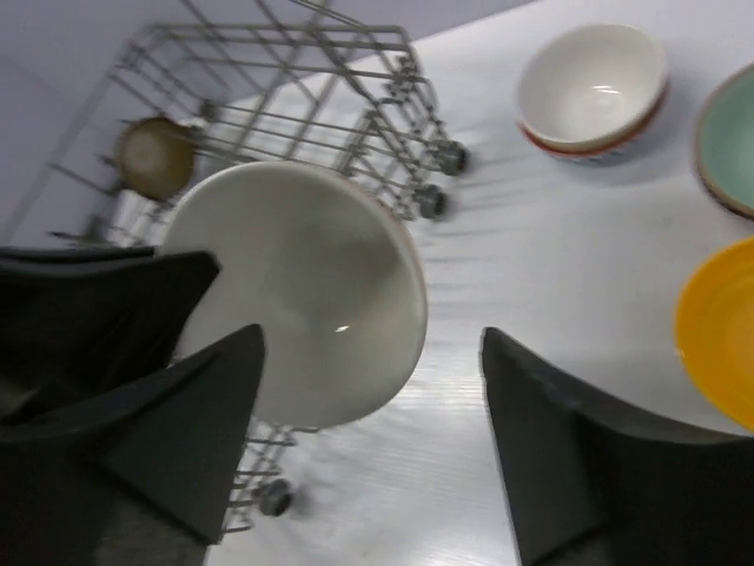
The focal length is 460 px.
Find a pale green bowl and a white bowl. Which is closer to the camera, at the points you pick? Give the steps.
Pale green bowl: pixel (723, 144), depth ~ 32.3 cm
White bowl: pixel (321, 264), depth ~ 22.5 cm
Comparison: 22.5 < 32.3
Answer: white bowl
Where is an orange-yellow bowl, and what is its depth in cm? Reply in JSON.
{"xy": [715, 303], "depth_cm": 29.4}
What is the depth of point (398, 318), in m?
0.203
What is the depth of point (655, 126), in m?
0.410
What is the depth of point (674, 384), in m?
0.340
